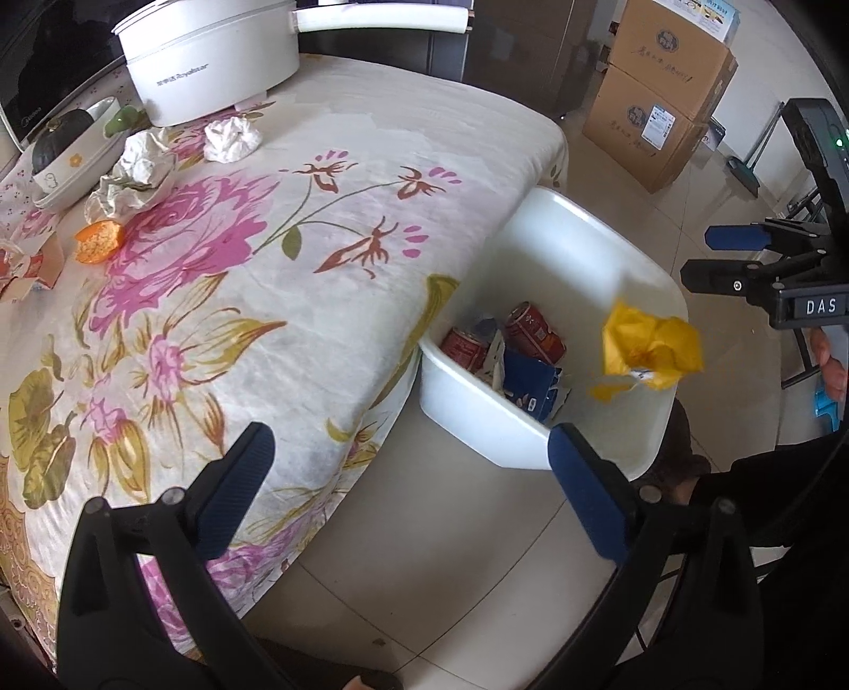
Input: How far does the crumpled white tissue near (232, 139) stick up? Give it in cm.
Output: 3.7 centimeters.
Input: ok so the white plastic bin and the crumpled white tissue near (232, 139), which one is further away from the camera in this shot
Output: The white plastic bin.
